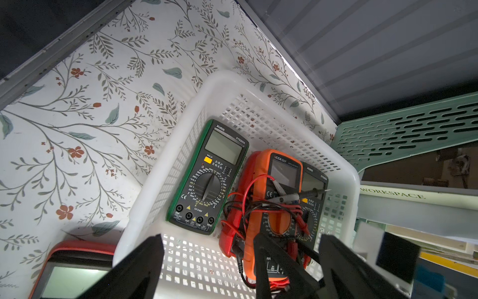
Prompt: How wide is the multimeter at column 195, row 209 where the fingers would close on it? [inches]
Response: Just about 3.1 in.

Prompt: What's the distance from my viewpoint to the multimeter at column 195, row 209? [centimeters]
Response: It's roughly 26.4 cm from the lens.

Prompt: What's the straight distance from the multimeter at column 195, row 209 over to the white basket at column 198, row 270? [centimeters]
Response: Somewhere around 7.7 cm.

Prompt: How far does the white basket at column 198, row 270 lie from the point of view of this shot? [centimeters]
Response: It's roughly 21.7 cm from the lens.

